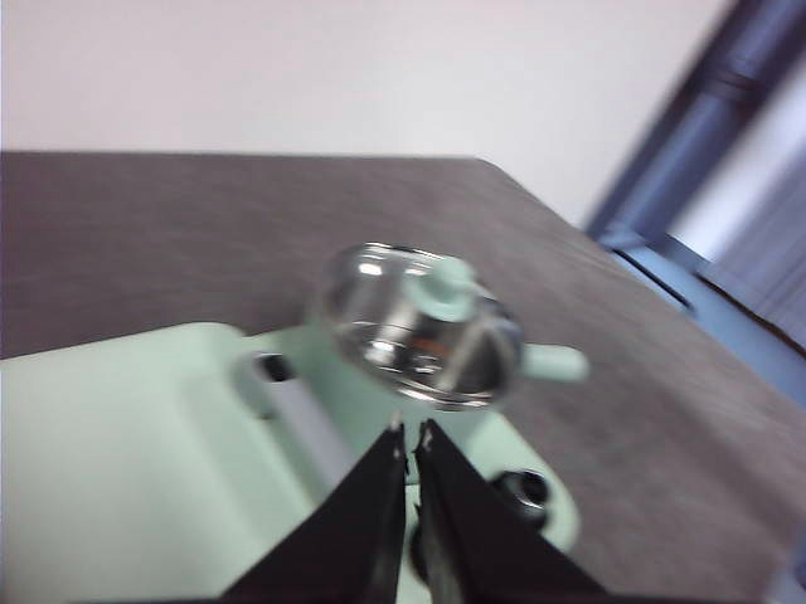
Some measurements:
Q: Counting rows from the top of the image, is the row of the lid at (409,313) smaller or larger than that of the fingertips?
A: smaller
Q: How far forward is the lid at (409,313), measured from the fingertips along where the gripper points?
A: 10.1 in
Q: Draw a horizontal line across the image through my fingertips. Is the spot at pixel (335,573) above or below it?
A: below
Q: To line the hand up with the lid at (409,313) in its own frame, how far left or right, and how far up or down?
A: left 0.1 in, down 2.9 in
